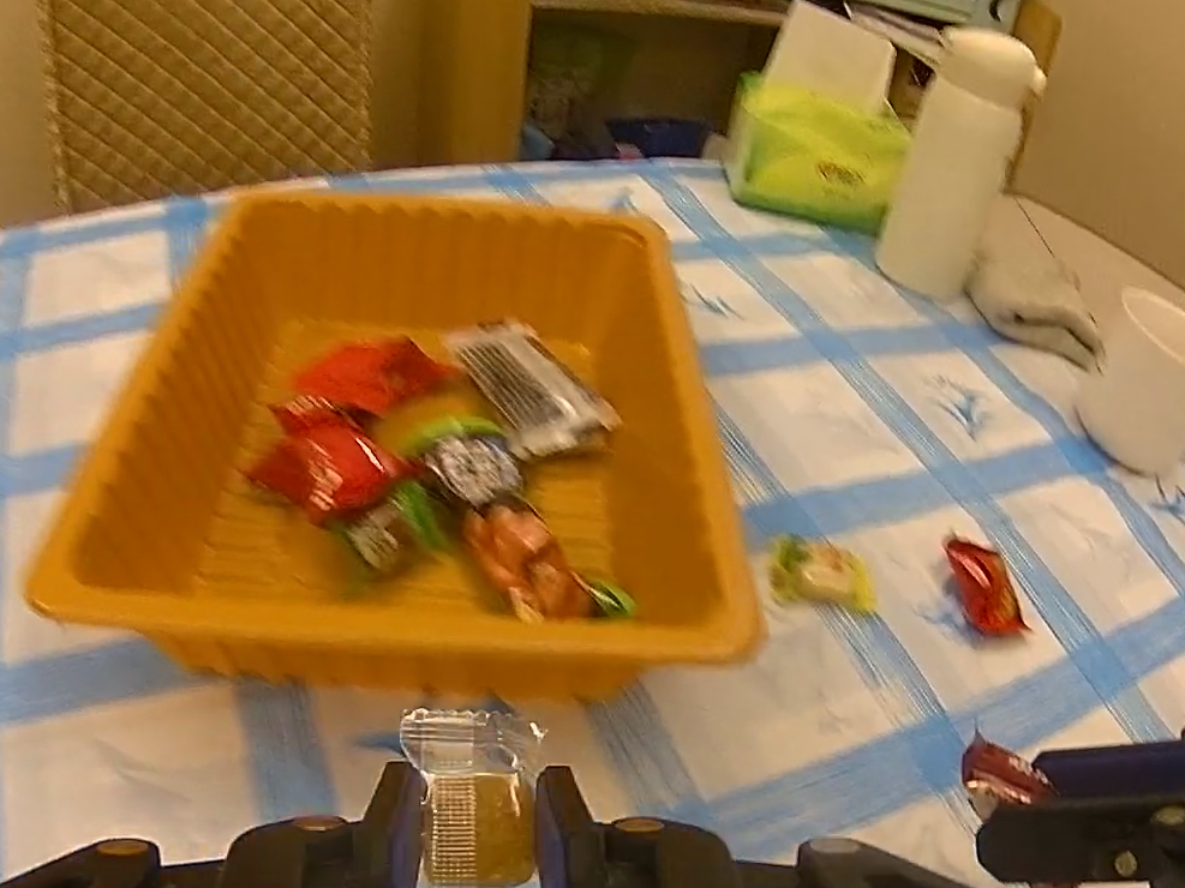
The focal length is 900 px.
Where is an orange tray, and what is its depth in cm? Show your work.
Pixel: (161, 540)
Edges: (106, 422), (723, 463)
Span in the image = √((723 − 106)² + (463 − 422)²) = 618 px
Actual span ≈ 21.3 cm
Depth = focal length × actual span / span in the image = 900 × 21.3 / 618 = 31.0 cm
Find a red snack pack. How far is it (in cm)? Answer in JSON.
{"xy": [982, 579], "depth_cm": 33.8}
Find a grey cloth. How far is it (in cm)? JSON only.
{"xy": [1029, 303], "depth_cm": 49.2}
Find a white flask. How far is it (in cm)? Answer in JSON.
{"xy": [969, 118], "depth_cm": 44.1}
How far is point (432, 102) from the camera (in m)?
1.222
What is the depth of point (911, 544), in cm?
37.1
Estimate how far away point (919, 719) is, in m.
0.308
